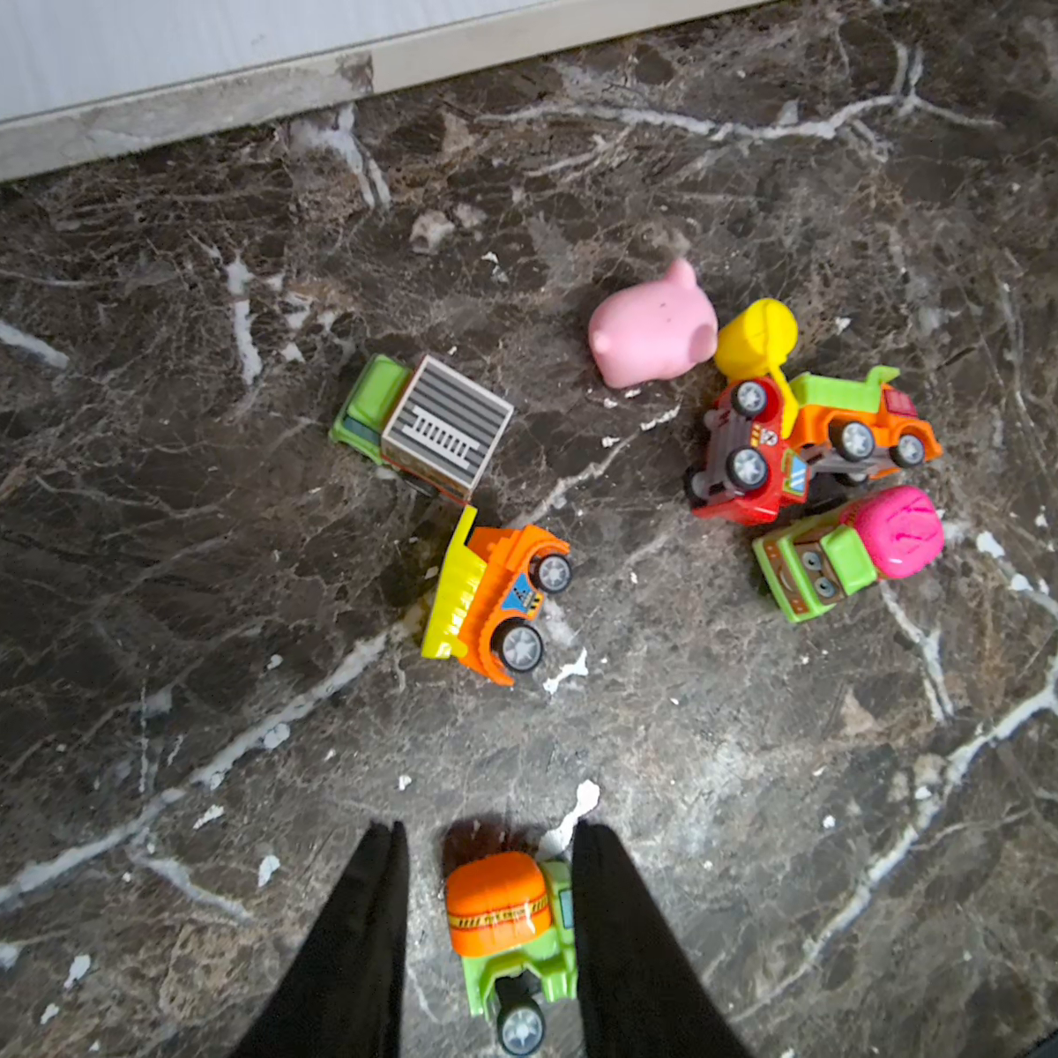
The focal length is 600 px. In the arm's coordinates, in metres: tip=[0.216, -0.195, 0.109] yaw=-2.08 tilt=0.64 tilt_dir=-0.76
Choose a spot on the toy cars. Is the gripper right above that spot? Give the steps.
Toy cars: at (493, 596)
Going straight down, the gripper lands at: (435, 729)
Gap right in the image: about 0.014 m
Gap up in the image: about 0.039 m
Image right, in the arm's axes = (cos(yaw), sin(yaw)) = (cos(-2.08), sin(-2.08)) = (-0.487, -0.873)
Image up, in the arm's axes = (-sin(yaw), cos(yaw)) = (0.873, -0.487)
Move = gap right * image right + gap up * image up = 0.014 * (-0.487, -0.873) + 0.039 * (0.873, -0.487) = (0.027, -0.031) m
Target = tip + move = (0.216, -0.195) + (0.027, -0.031) = (0.243, -0.226) m
Distance to move = sqrt(0.027^2 + (-0.031)^2) = 0.041 m
Lined up (within 0.02 m)? 0.041 >= 0.02, so no
